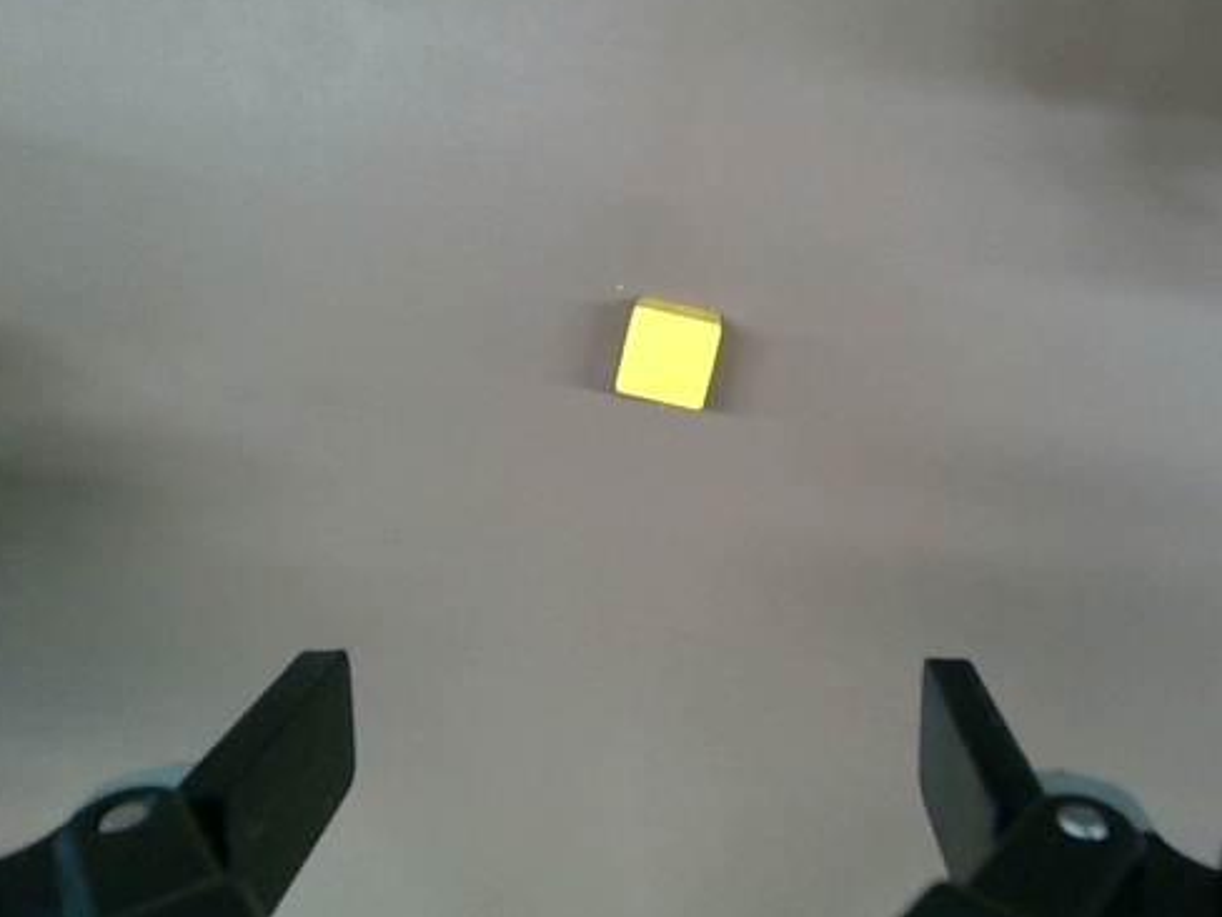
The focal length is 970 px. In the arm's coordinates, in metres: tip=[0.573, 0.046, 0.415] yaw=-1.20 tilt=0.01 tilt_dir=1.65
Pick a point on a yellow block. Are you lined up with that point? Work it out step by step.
Yellow block: at (672, 339)
Where the gripper would land: (692, 365)
Error right in the image ≈ -0.010 m
Error up in the image ≈ 0.015 m
Image right, in the arm's axes = (cos(yaw), sin(yaw)) = (cos(-1.20), sin(-1.20)) = (0.362, -0.932)
Image up, in the arm's axes = (-sin(yaw), cos(yaw)) = (0.932, 0.362)
Move = error right × image right + error up × image up = -0.010 × (0.362, -0.932) + 0.015 × (0.932, 0.362) = (0.010, 0.015) m
Target = tip + move = (0.573, 0.046) + (0.010, 0.015) = (0.583, 0.061) m
Length of the move = √(0.010² + 0.015²) = 0.018 m
Lined up (within 0.02 m)? 0.018 < 0.02, so yes
